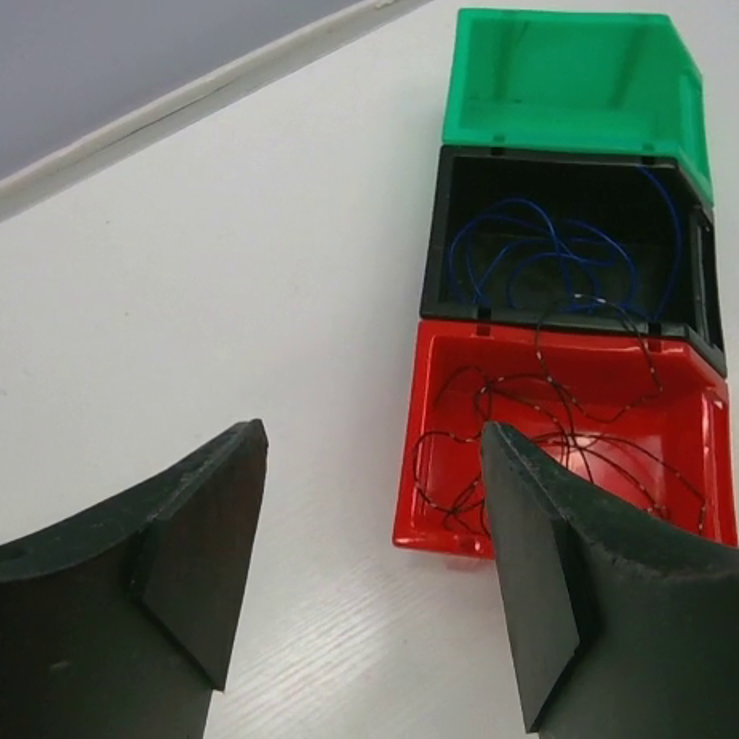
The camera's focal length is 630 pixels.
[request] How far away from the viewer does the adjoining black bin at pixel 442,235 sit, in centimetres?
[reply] 36 cm
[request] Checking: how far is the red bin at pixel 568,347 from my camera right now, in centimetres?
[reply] 33 cm
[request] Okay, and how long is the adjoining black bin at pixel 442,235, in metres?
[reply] 0.18 m
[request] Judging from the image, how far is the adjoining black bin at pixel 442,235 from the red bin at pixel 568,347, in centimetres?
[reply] 10 cm
